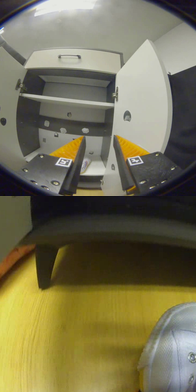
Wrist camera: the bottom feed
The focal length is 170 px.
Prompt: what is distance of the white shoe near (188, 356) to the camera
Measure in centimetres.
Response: 11cm.

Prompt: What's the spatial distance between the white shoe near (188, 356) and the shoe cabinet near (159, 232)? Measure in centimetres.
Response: 17cm.

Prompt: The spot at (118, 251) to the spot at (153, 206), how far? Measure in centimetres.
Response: 14cm.

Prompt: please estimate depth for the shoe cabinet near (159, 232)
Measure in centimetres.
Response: 19cm.

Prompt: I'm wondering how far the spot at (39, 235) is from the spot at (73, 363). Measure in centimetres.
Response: 19cm.

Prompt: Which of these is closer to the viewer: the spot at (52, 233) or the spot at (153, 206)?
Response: The spot at (52, 233).

